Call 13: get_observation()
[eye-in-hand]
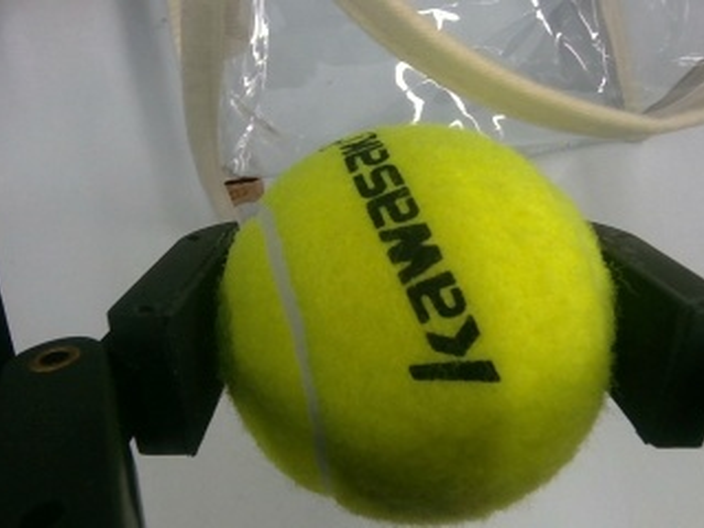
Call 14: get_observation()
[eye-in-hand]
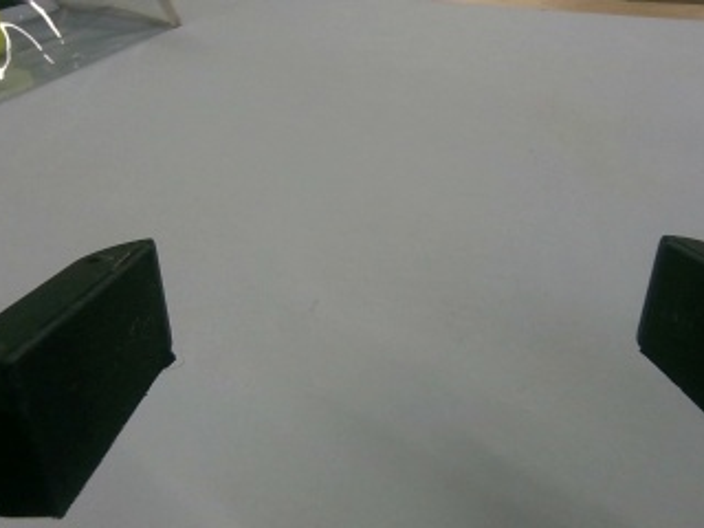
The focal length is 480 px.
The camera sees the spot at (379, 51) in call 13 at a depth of 11.2 in.
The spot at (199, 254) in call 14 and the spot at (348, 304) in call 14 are 3.0 in apart.
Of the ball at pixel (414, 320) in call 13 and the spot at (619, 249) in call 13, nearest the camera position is the ball at pixel (414, 320) in call 13.
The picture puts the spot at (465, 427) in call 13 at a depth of 2.4 in.
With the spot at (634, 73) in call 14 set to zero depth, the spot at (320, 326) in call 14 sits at -4.1 in.
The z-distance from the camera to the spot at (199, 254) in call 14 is 8.4 in.
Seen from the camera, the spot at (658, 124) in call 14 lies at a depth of 9.3 in.
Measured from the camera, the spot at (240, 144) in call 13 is 11.2 in away.
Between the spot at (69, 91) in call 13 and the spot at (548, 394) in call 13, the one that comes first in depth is the spot at (548, 394) in call 13.
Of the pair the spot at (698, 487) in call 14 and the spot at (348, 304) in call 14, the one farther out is the spot at (348, 304) in call 14.
